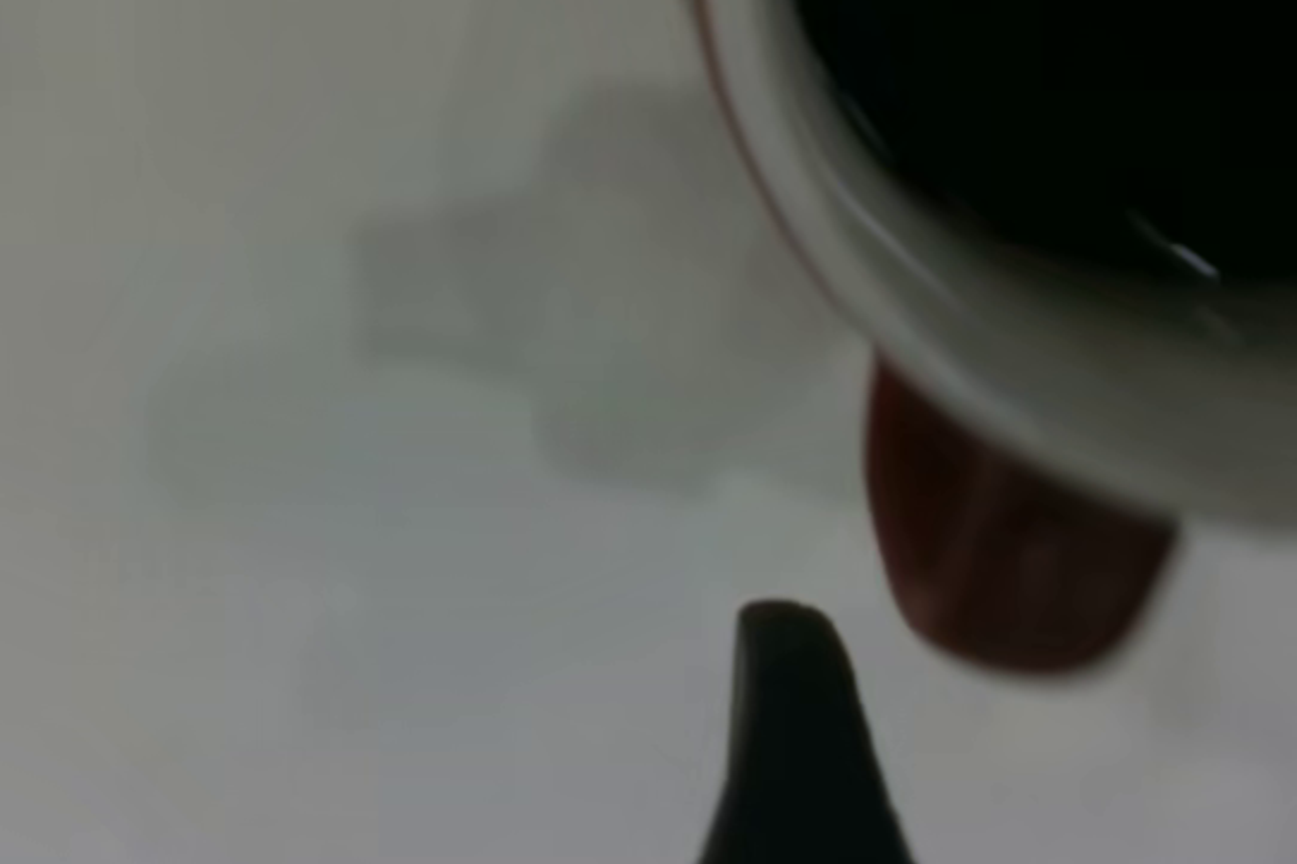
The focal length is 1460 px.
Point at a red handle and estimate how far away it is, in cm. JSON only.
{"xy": [999, 551], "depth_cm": 21.7}
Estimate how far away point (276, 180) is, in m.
0.210
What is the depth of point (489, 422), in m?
0.223
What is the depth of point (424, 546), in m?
0.236
